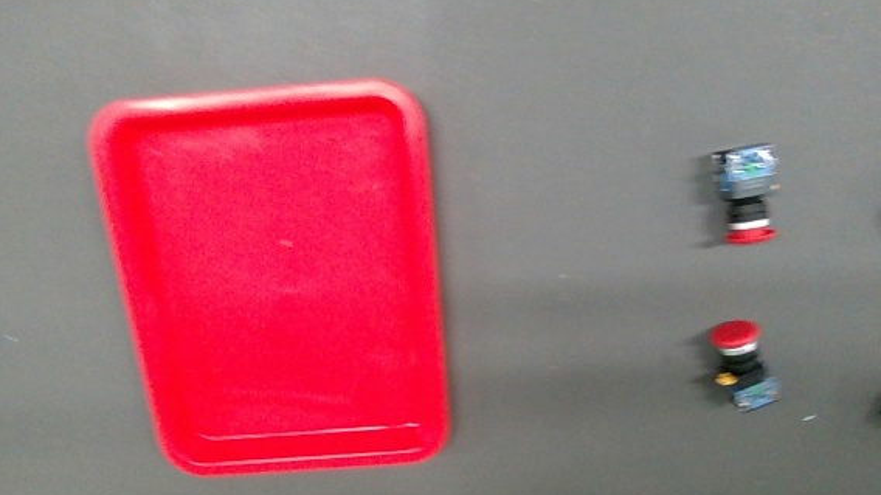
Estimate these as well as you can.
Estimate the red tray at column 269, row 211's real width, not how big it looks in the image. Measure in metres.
Approximately 0.269m
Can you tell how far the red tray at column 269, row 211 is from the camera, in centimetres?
Approximately 51.6cm
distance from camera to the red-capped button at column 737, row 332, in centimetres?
Approximately 52.6cm
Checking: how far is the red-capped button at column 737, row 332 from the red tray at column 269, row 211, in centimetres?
Approximately 42.2cm
